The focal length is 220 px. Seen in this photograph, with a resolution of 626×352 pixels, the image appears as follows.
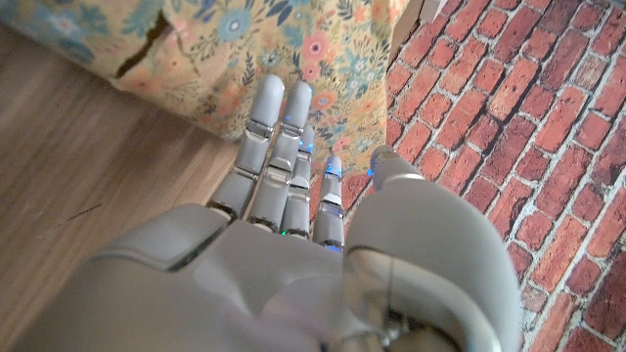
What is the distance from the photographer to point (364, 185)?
0.59 m

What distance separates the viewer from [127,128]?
155 millimetres

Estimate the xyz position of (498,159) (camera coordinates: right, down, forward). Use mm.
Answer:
(466, -56, 559)

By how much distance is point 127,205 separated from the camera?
0.612ft

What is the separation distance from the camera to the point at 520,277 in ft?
1.66

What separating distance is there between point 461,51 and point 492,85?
126 millimetres

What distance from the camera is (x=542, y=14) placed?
614 mm

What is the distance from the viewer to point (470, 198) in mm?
550

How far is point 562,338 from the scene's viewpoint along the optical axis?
48.9 cm

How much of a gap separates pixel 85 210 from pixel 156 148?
6.3cm

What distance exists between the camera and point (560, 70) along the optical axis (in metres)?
0.58

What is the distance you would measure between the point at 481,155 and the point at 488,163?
0.95 inches

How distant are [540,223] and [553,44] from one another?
45.9 cm

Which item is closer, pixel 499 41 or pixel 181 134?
pixel 181 134

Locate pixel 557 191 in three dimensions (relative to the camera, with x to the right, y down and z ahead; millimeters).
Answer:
(587, 17, 531)

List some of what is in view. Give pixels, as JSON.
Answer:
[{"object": "paper", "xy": [292, 49]}]

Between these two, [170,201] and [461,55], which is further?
[461,55]

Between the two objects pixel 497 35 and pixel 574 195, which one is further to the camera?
pixel 497 35
